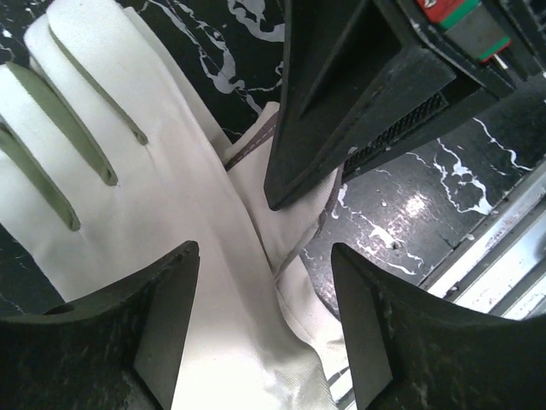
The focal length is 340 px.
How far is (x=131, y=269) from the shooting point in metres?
0.19

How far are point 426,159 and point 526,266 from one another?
0.10 metres

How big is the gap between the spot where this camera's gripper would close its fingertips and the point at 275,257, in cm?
3.4

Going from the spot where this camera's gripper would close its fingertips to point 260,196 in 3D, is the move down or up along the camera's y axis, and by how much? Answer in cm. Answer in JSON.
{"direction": "up", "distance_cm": 2.5}

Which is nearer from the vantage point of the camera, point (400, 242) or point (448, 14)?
point (448, 14)

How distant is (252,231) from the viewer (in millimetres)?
183

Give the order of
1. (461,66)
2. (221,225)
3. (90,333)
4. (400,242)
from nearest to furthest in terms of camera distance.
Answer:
(90,333), (461,66), (221,225), (400,242)

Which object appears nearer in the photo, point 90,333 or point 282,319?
point 90,333

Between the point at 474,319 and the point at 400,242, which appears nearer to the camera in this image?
the point at 474,319

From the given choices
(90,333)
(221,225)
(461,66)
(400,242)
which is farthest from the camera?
(400,242)

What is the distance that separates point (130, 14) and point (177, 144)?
0.281 ft

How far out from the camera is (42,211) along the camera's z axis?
0.611 ft

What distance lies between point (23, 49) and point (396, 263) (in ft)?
0.88

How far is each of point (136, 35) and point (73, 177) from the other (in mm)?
84

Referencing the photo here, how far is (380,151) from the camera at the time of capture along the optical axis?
11.9 cm

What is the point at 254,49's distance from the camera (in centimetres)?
20.6

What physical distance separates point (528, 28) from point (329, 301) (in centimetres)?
17.1

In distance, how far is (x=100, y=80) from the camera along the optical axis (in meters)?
0.18

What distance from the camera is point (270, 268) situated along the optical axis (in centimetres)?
18.6

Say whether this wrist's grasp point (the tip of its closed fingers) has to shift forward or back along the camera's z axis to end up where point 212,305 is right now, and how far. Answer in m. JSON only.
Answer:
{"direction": "forward", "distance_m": 0.038}

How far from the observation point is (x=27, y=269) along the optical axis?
0.678ft

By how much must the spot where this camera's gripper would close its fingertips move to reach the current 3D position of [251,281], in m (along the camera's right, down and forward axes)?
(-0.008, 0.022, 0.036)

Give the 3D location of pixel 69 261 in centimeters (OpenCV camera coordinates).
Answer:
(-11.3, 3.1, 19.0)

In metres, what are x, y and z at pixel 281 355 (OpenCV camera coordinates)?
(0.009, 0.083, 0.188)

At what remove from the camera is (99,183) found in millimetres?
186

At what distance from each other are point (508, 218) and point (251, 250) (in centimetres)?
17.0

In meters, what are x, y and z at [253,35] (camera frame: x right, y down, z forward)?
(-0.008, -0.107, 0.206)
